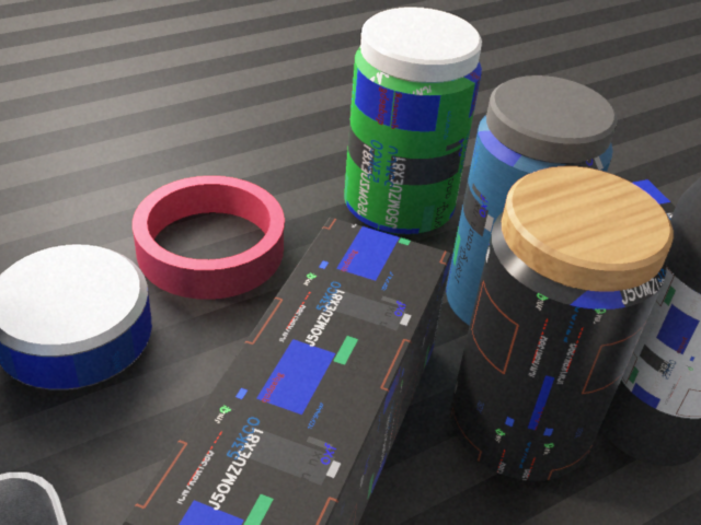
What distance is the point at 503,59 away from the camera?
2.477 ft

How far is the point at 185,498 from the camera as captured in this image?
31.0cm

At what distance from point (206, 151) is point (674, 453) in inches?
14.90

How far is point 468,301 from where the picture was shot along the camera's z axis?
1.568 ft

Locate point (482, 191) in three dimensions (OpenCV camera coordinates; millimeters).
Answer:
(69, -37, 433)

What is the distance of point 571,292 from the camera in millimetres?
330

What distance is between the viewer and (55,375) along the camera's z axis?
0.42 m

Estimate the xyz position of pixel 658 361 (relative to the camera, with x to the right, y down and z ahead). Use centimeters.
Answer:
(14.6, 4.7, 38.9)

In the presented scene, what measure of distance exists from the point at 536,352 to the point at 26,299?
0.27 m

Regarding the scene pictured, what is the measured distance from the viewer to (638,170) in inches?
24.95

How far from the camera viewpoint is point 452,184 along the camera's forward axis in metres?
0.54

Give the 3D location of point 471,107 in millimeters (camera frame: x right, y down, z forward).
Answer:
(74, -95, 505)

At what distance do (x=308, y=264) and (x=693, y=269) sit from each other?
17.9cm

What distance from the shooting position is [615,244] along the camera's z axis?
32.9 centimetres

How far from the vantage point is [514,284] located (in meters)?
0.34

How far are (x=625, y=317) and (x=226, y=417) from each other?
16.9cm
